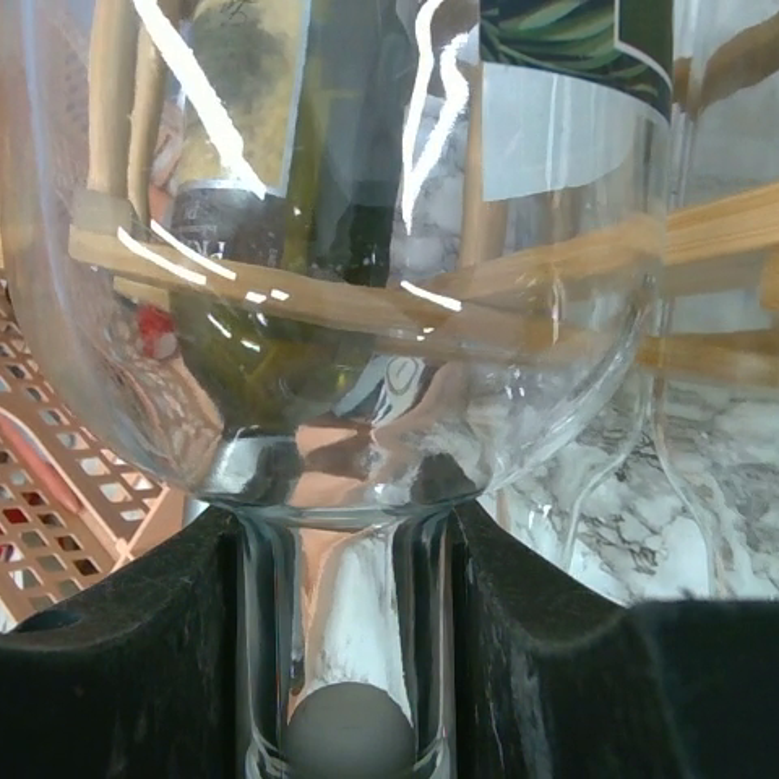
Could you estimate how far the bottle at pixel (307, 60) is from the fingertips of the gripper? Distance is 91 mm.
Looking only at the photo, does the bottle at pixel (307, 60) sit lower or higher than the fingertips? The bottle at pixel (307, 60) is higher in the photo.
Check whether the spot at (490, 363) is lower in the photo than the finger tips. No.
